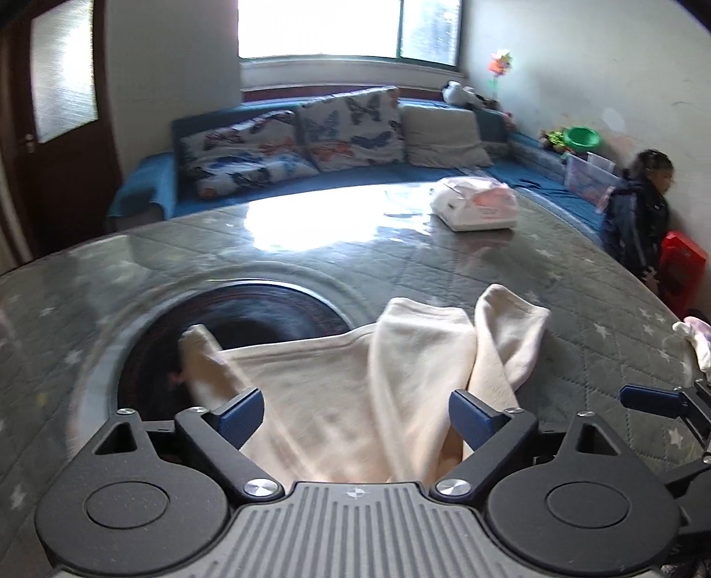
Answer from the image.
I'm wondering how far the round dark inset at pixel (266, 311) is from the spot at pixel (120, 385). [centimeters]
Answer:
16.4 cm
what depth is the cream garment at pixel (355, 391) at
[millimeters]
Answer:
251 mm
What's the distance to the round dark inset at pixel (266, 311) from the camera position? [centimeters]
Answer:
32.0 cm
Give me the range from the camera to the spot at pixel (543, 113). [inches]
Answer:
74.6 in
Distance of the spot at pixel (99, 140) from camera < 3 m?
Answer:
Yes
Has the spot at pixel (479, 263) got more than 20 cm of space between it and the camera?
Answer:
Yes
